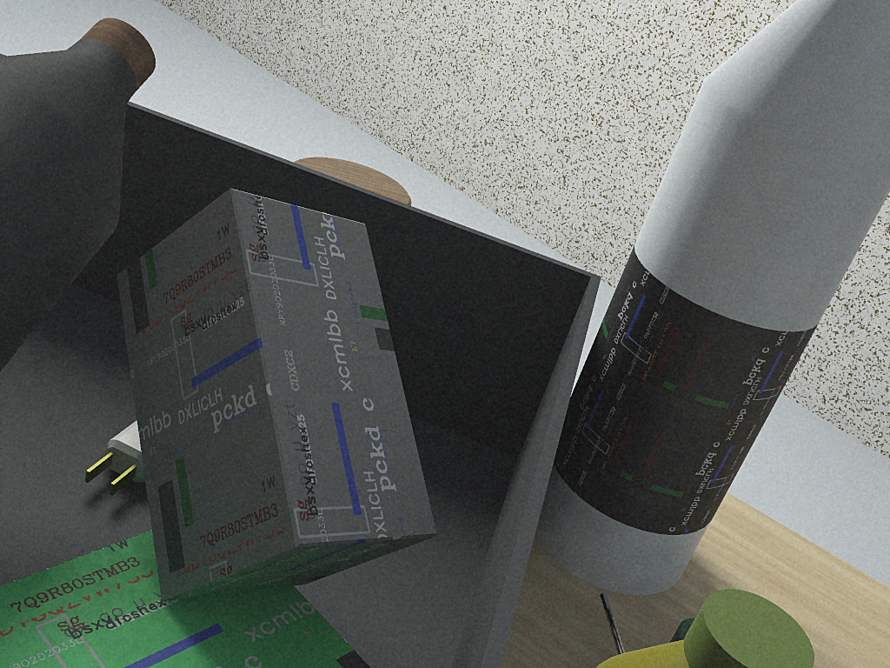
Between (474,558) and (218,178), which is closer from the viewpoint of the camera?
(474,558)

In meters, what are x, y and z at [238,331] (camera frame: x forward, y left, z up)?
(0.327, 0.068, 0.001)

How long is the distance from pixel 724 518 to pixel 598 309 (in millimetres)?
2375

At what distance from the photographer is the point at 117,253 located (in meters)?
0.56

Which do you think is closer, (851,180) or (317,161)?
(851,180)

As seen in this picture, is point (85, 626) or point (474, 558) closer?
point (85, 626)

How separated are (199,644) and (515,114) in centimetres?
300.1

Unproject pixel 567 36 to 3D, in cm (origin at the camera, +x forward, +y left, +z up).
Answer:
(301.6, -37.5, 90.6)

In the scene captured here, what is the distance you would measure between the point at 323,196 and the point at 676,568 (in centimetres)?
25.8

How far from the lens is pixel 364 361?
0.35m

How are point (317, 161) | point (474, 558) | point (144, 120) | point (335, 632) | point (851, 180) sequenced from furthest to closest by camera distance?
point (317, 161), point (144, 120), point (474, 558), point (851, 180), point (335, 632)

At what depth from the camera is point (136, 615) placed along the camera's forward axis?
0.33 meters

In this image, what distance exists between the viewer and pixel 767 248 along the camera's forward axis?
1.289ft

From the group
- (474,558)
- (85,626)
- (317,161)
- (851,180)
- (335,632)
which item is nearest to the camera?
(85,626)

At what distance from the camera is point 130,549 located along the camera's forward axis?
1.168 feet

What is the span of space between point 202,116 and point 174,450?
3.17 m

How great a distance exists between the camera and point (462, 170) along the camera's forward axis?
11.128ft

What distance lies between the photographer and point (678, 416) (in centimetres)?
43.3

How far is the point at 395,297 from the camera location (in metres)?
0.53

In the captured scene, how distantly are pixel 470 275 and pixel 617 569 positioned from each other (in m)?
0.16

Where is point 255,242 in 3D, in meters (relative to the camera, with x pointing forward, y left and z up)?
(0.336, 0.065, 0.031)

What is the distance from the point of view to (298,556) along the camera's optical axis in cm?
31.6

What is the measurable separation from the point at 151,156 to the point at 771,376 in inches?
13.09
